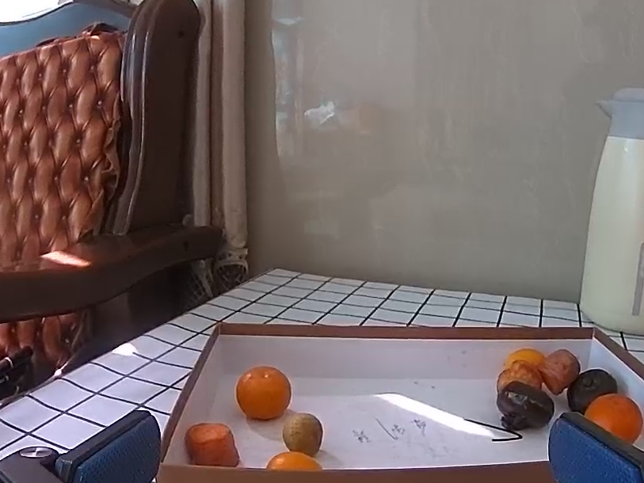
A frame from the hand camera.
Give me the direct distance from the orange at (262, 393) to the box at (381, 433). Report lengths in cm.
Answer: Approximately 9 centimeters.
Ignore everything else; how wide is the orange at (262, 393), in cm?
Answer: I'd put it at 4 centimeters.
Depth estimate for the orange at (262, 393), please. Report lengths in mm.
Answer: Roughly 406 millimeters from the viewpoint.
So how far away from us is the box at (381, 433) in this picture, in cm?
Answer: About 41 centimeters.
